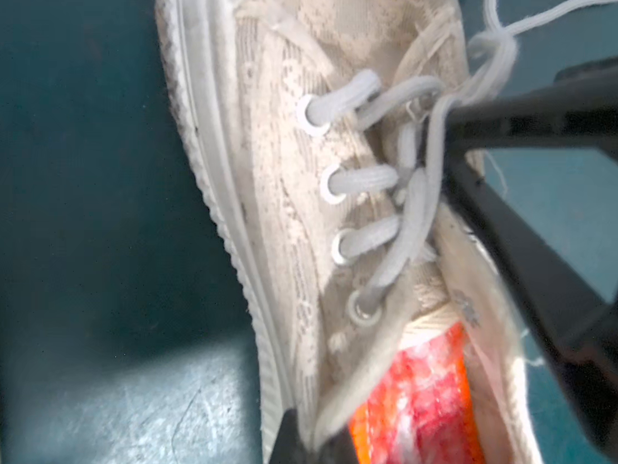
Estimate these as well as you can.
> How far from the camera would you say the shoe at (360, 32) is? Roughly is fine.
111 millimeters
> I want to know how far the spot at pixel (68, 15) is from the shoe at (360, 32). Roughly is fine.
89 millimeters
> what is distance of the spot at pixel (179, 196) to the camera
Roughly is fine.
129 millimeters
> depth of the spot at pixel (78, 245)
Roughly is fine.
120 millimeters
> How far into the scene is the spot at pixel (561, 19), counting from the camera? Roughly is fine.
188 millimeters
